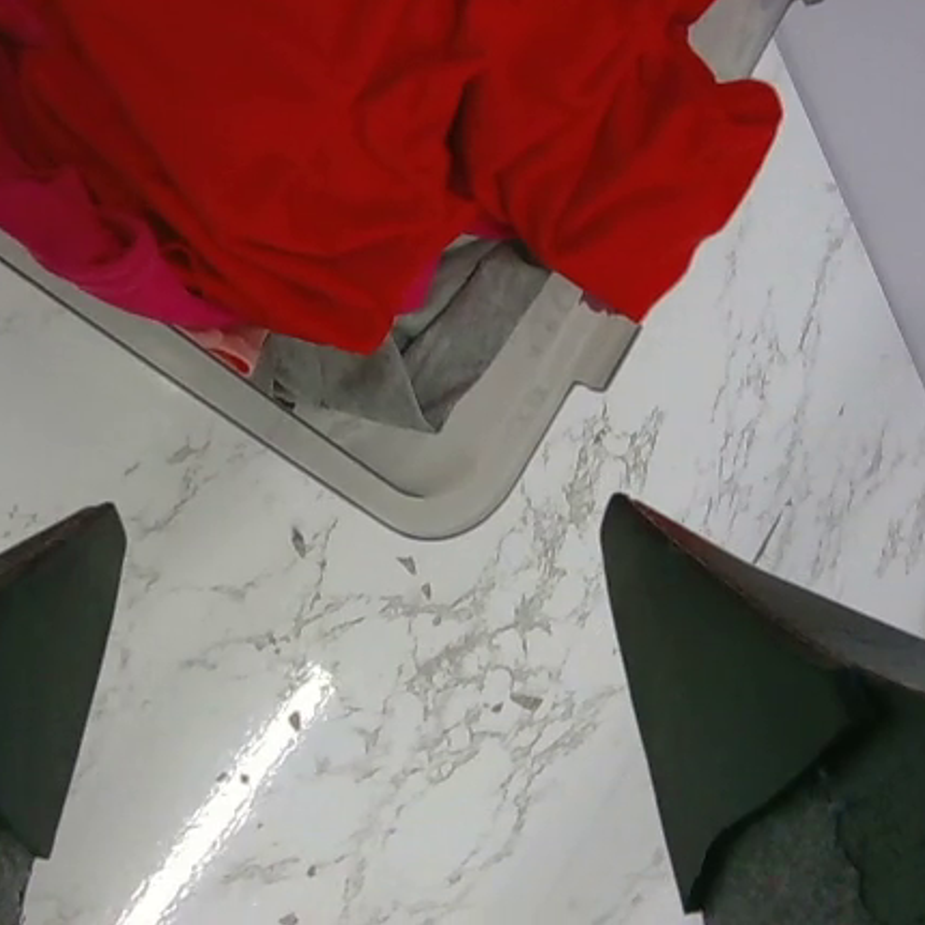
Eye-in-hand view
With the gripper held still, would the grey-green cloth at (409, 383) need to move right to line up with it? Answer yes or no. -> No
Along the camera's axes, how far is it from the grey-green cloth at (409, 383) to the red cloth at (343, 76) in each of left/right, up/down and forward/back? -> Left 2.5 cm, up 9.3 cm and back 7.6 cm
